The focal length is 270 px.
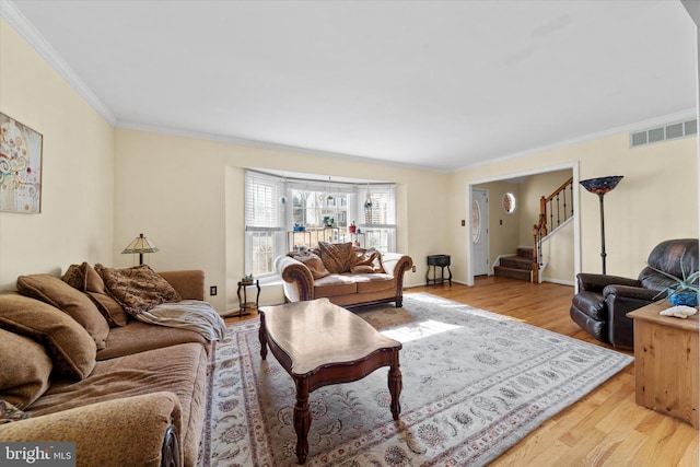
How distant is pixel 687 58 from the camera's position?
2027 millimetres

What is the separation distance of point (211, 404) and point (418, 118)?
3271mm

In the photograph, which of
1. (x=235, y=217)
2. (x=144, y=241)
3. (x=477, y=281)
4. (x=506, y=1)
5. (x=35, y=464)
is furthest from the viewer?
(x=477, y=281)

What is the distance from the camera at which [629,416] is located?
1.70 m

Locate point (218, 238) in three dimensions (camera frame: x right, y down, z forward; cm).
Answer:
(-177, 7, 364)

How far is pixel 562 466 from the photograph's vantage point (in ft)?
4.39

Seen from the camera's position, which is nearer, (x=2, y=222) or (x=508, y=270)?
(x=2, y=222)

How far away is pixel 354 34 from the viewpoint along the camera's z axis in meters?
1.76

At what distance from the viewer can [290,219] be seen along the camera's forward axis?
468 cm

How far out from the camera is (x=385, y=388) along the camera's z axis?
1.99 m

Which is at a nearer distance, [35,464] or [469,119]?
[35,464]

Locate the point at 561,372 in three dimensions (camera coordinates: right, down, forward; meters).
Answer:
(1.69, 1.11, 2.17)

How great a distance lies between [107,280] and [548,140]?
539 centimetres

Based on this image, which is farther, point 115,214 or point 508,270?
point 508,270

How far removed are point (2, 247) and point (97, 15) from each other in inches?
58.1

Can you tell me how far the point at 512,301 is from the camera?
14.1ft

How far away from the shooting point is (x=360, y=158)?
477 cm

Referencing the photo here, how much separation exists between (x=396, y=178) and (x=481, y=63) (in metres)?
3.15

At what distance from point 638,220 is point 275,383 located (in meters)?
4.54

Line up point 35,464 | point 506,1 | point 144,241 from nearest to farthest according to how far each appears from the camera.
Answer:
point 35,464 → point 506,1 → point 144,241

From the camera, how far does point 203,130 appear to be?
3.41 meters

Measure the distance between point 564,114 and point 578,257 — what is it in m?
2.08

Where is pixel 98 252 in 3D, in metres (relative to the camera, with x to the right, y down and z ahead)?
(-2.55, 0.19, 2.76)
